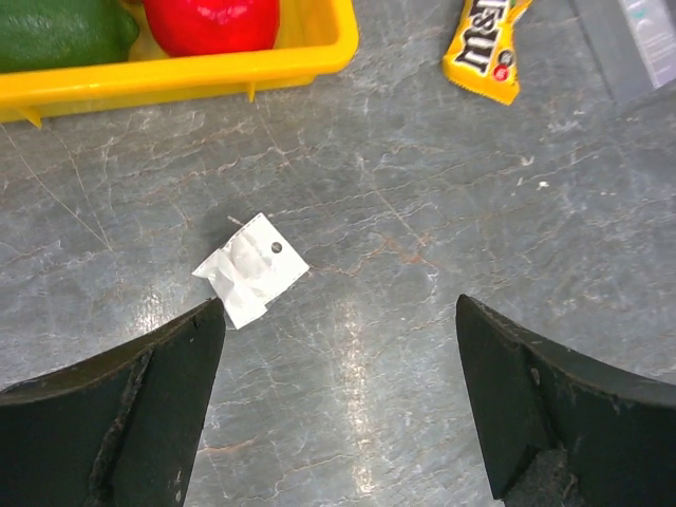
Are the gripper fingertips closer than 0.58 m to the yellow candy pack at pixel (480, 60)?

Yes.

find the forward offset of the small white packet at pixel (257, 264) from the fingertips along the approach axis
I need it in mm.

Roughly 91 mm.

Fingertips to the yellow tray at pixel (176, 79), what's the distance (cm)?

Roughly 15 cm.

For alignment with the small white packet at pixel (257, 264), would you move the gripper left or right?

Left.

